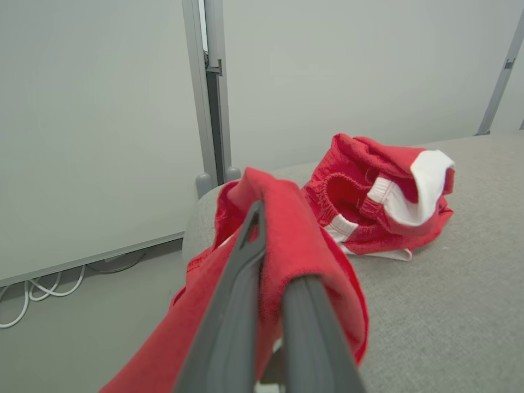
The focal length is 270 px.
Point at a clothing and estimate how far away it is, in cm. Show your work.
Location: (376, 187)
Opposite edges: (367, 254), (387, 146)
Size in the image = √((387 - 367)² + (254 - 146)²) = 110 px
True size ≈ 10.0 cm
Depth = focal length · true size / size in the image = 270 · 10.0 / 110 = 24.5 cm
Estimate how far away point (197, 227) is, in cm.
36.7
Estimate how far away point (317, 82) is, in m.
0.687
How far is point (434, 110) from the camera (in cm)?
92.9
